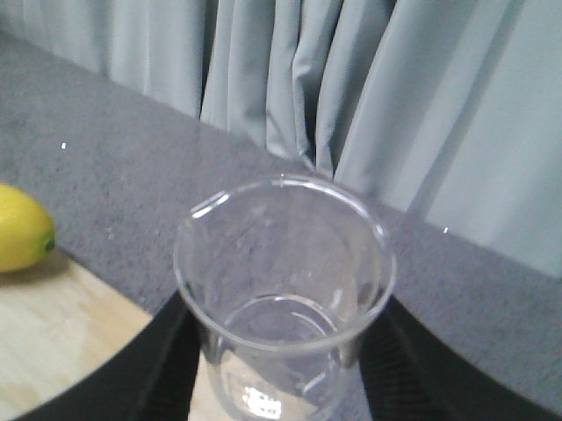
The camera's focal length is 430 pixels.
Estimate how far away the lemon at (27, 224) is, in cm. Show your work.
True span ~ 5.0 cm
Edges: (27, 195), (27, 266)
Span in pixels = 266 - 195 = 71 px
Distance = focal length * true span / span in pixels = 430 * 5.0 / 71 = 30.3 cm
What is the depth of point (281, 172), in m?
0.571
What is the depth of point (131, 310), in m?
0.315
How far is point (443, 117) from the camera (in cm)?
50.8
